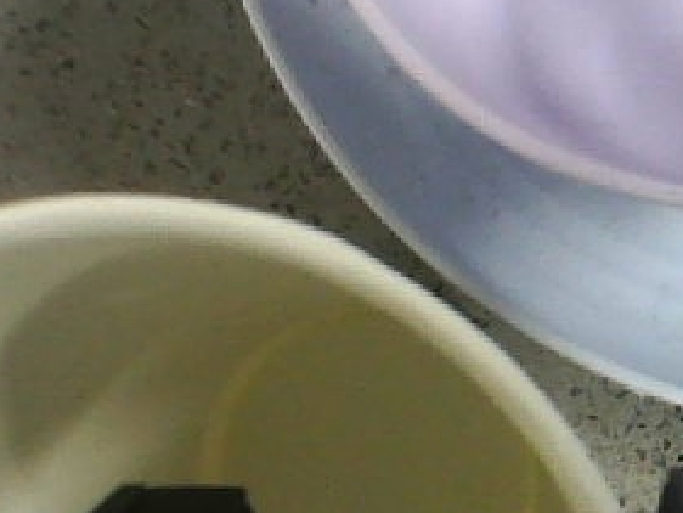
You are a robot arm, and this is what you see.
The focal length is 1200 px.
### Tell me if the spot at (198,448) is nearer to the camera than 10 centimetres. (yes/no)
no

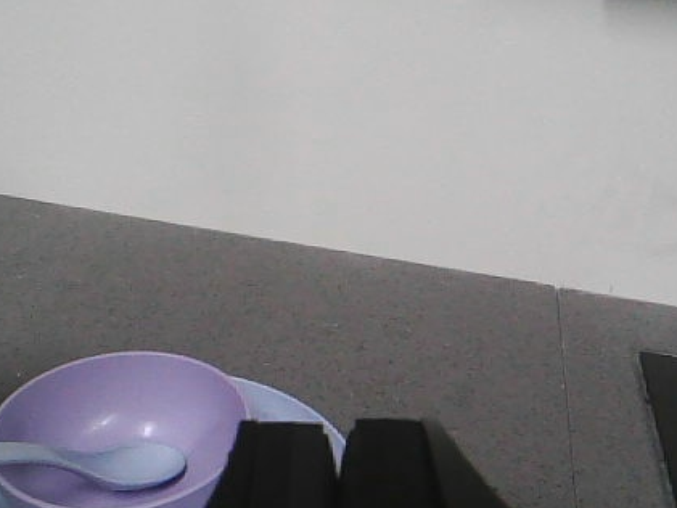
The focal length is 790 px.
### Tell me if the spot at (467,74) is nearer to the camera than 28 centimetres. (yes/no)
no

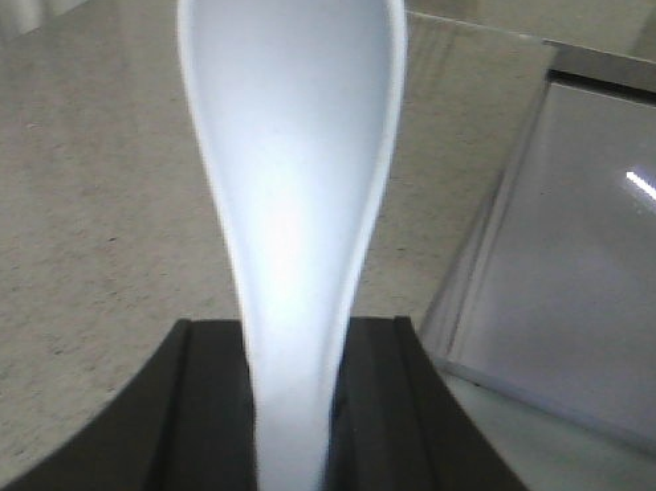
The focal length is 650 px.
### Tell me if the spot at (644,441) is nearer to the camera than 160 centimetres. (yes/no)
yes

